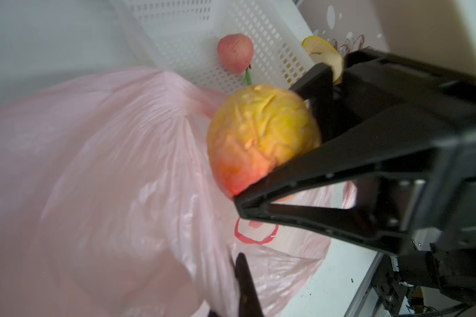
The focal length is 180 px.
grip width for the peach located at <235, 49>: 2.7 inches
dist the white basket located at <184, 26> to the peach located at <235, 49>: 4.3 inches
